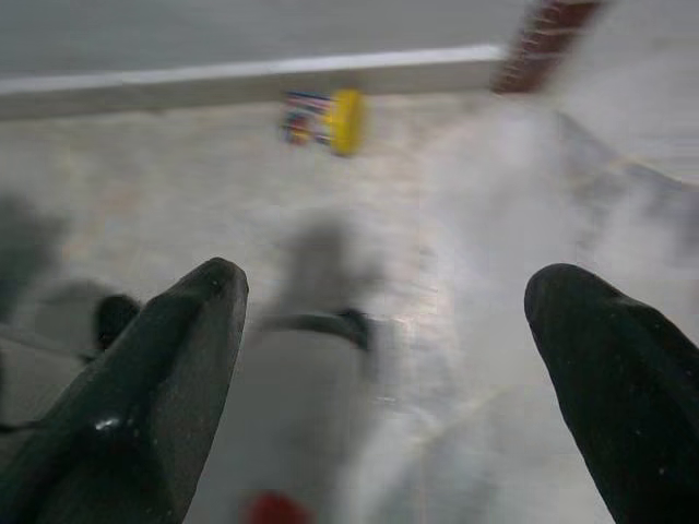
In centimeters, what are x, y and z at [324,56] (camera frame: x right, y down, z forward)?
(-3.3, -25.8, 56.2)

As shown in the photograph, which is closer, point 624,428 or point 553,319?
point 624,428

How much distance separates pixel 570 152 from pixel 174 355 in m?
0.675

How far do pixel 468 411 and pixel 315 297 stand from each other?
262 mm

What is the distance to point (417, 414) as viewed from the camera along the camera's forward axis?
0.610 metres

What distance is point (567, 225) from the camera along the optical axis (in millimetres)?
618

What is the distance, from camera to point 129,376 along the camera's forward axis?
0.188 ft

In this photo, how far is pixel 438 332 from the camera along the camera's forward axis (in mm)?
618

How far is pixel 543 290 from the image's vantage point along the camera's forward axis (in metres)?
0.096

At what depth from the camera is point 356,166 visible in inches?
25.40

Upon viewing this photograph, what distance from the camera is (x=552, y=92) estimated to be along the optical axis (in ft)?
2.071

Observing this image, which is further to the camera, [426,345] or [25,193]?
[25,193]

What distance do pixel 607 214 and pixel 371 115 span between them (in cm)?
36.0

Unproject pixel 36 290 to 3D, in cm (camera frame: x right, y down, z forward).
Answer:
(-55.5, 5.6, 78.1)

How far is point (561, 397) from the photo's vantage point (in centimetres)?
8.8

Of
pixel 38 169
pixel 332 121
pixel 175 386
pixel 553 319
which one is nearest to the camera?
pixel 175 386

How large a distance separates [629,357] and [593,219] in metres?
0.629

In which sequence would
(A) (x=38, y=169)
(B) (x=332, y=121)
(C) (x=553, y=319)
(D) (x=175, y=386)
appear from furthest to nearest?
(A) (x=38, y=169), (B) (x=332, y=121), (C) (x=553, y=319), (D) (x=175, y=386)

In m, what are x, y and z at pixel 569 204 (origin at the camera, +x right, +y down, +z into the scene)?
(0.306, -0.076, 0.620)

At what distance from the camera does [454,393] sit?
60.8 centimetres

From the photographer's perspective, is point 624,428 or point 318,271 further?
point 318,271

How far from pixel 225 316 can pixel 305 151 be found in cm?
59.2

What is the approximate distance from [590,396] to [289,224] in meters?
0.590
